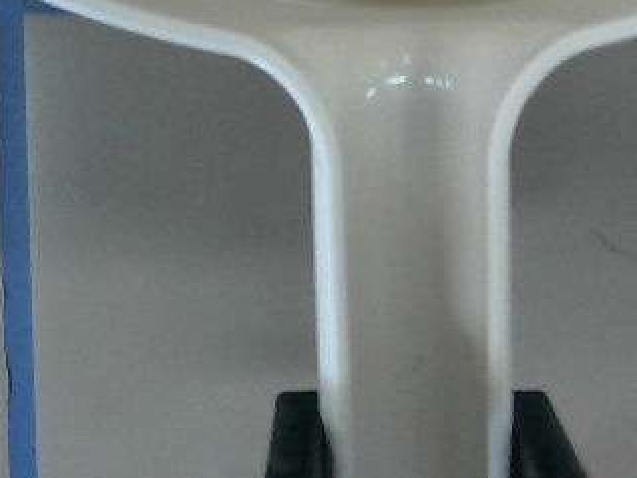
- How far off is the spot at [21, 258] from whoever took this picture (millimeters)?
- It's roughly 306 millimeters from the lens.
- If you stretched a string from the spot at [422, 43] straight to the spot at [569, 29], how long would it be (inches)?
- roughly 0.9 inches
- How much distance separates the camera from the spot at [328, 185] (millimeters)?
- Close to 144 millimeters.
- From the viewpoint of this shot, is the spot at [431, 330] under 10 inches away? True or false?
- true
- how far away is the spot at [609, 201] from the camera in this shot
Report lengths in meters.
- Roughly 0.282 meters from the viewpoint.
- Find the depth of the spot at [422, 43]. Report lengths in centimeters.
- That's 14.5 centimeters.
